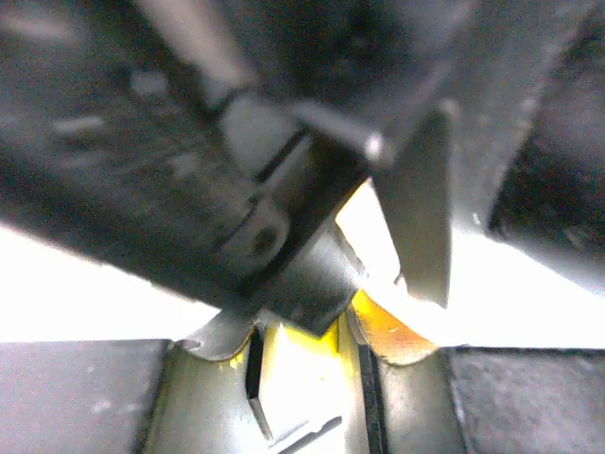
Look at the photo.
From this vantage point, how far off is pixel (428, 425) in cm? Digits only. 4.1
From this vantage point, how far off is pixel (578, 361) in cm? Digits only. 3.2
From this vantage point, how far off is pixel (228, 422) in cm? Digits only. 6.1
From this vantage point, how far off is pixel (561, 373) in cm? Digits only. 3.2
From this vantage point, how far off is pixel (272, 392) in cm? Digits only. 10.2
From this vantage point, how far off is pixel (380, 425) in cm? Digits only. 6.2
Check whether the distance from the camera to pixel (237, 418) is below 3 centimetres. Answer yes or no. No.
What's the 3D distance pixel (228, 422) to pixel (561, 373) in cm? Digits only. 5.0
